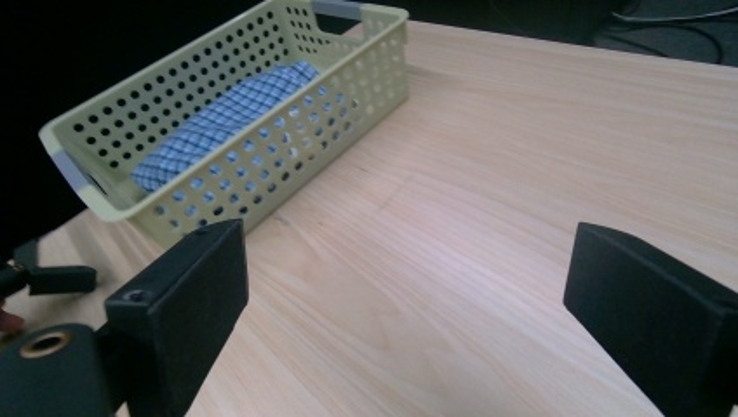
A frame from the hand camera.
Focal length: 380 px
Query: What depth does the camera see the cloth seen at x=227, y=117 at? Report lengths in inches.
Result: 14.3 in.
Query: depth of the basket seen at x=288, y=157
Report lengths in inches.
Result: 12.2 in.
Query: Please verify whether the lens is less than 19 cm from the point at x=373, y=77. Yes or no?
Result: No.
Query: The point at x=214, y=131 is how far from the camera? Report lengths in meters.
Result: 0.343 m.
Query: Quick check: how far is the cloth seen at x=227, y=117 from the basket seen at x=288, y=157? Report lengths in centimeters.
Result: 9.8 cm.
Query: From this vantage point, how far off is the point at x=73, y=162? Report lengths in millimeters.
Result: 290 mm.
